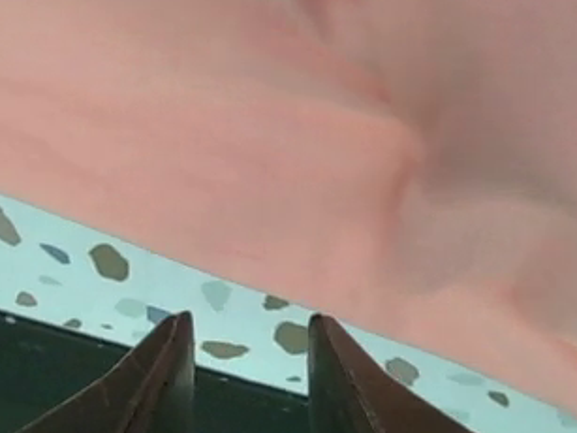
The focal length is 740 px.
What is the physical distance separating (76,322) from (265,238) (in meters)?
0.106

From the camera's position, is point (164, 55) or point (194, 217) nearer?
point (164, 55)

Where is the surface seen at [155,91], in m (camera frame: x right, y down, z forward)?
(-0.036, -0.034, 0.201)

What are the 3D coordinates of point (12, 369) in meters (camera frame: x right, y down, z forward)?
(-0.123, 0.068, 0.320)

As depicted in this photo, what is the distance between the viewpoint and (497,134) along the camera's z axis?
0.614 ft

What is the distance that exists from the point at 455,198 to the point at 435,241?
0.018m

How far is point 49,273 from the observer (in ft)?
0.893

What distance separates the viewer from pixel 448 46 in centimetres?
17.3

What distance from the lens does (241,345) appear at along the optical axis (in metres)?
0.277

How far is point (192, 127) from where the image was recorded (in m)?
0.207

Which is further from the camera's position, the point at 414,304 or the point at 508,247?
the point at 414,304

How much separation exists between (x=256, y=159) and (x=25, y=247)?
0.105 meters

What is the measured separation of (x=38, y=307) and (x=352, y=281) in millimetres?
132

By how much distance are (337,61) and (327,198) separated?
1.79 inches

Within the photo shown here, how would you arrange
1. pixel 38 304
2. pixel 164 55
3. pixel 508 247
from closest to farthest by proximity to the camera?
pixel 164 55 < pixel 508 247 < pixel 38 304

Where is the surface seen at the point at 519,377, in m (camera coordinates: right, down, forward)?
(0.076, 0.053, 0.244)

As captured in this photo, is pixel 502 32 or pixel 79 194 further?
pixel 79 194

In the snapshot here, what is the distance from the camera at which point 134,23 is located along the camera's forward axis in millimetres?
187

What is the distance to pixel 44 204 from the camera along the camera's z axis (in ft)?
0.760

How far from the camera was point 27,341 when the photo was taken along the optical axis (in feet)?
0.999

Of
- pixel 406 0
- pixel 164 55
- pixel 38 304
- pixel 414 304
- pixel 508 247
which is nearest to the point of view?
pixel 406 0

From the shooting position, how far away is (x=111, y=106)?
0.208 meters
